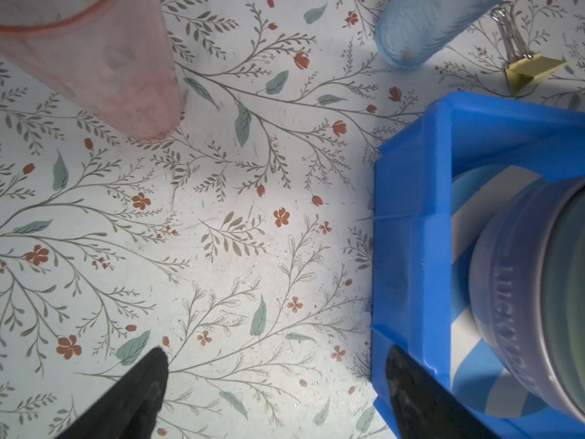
What advance is still needed to bring the fingertips level with the pink tumbler seen at <92, 48>? Use a full sentence.
=> Along the tool axis, the pink tumbler seen at <92, 48> sits beyond the tool tip by 2.4 in.
Side offset from my fingertips to the pink tumbler seen at <92, 48>? Use a full sentence.
=> The arm's lateral step to align the jaws with the pink tumbler seen at <92, 48> is 2.9 in left.
Operator here: in the gripper camera, should I jog up or down to aim at the pink tumbler seen at <92, 48>? Use a full sentence.
=> From the wrist cam's viewpoint, getting the tool on the pink tumbler seen at <92, 48> means going up.
